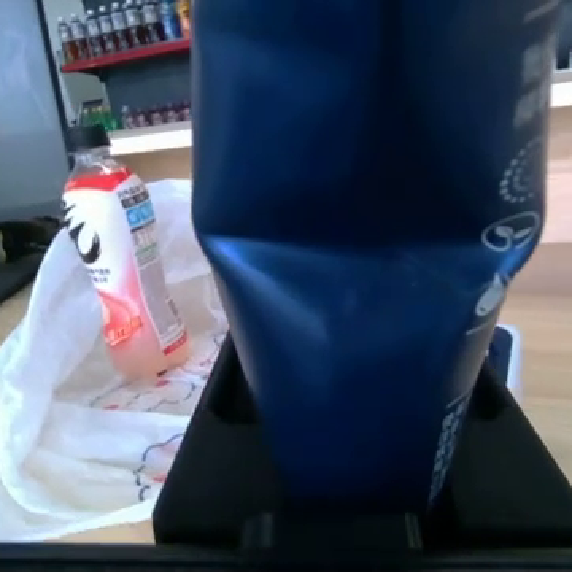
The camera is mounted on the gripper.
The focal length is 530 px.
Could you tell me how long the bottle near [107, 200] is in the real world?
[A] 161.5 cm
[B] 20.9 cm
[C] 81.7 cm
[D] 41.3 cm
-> B
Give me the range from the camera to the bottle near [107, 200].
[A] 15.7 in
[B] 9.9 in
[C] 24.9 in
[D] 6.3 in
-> A
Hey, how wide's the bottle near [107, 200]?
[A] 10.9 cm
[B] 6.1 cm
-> B
